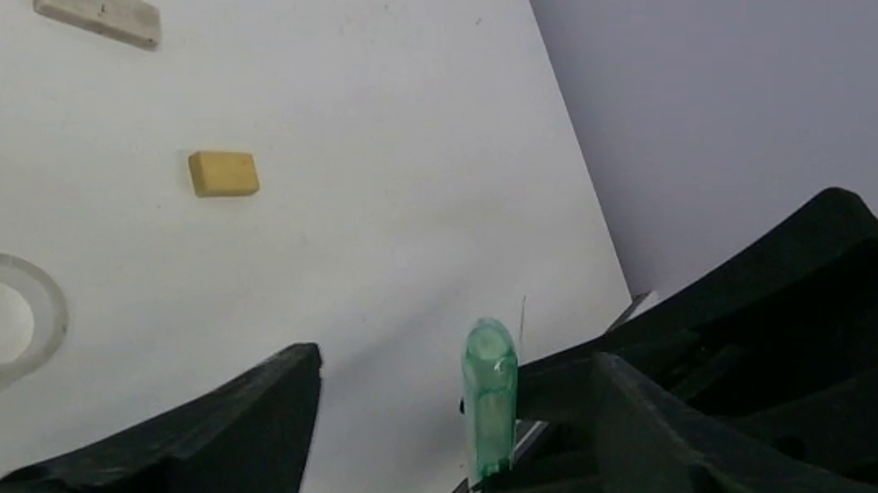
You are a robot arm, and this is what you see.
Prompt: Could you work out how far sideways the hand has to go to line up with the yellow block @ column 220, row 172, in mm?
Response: left: 130 millimetres

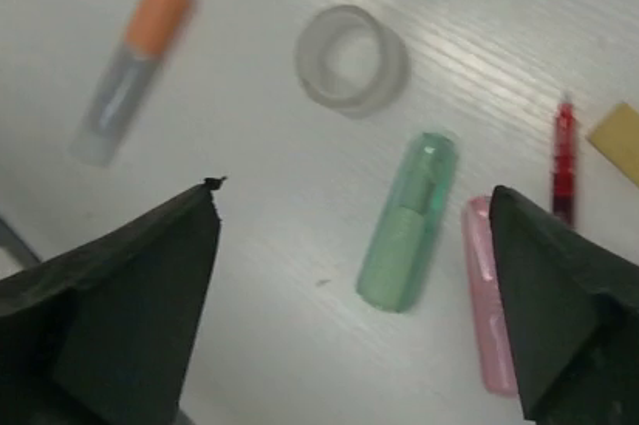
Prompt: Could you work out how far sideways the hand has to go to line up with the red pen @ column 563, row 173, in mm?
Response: right: 85 millimetres

